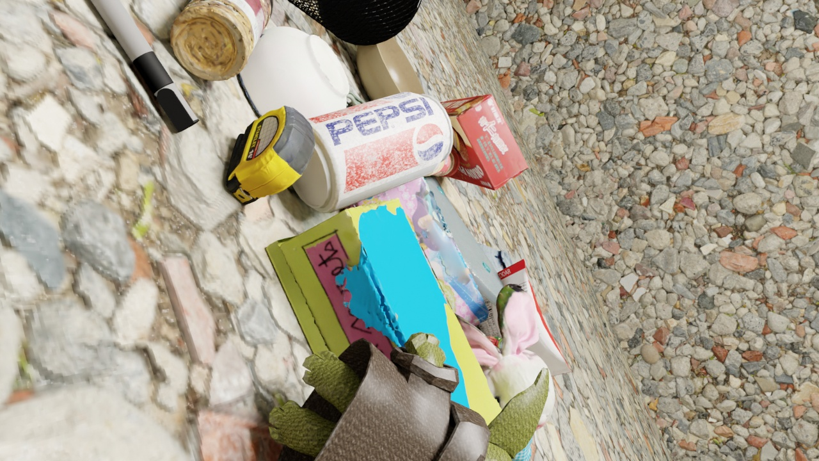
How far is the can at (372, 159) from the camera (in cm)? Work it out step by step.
Endpoints: (292, 185), (453, 141)
Physical size ≈ 14.5 cm
Size in pixels = √((453 - 292)² + (185 - 141)²) = 167 px
Focal length ≈ 590 px
Distance = focal length × physical size / size in pixels = 590 × 14.5 / 167 = 51.2 cm
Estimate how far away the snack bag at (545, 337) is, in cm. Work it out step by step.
Endpoints: (509, 265), (556, 375)
Physical size ≈ 15.4 cm
Size in pixels = √((556 - 509)² + (375 - 265)²) = 120 px
Distance = focal length × physical size / size in pixels = 590 × 15.4 / 120 = 75.7 cm
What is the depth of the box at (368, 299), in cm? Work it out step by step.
Endpoints: (379, 202), (487, 422)
Physical size ≈ 19.3 cm
Size in pixels = √((487 - 379)² + (422 - 202)²) = 245 px
Distance = focal length × physical size / size in pixels = 590 × 19.3 / 245 = 46.5 cm
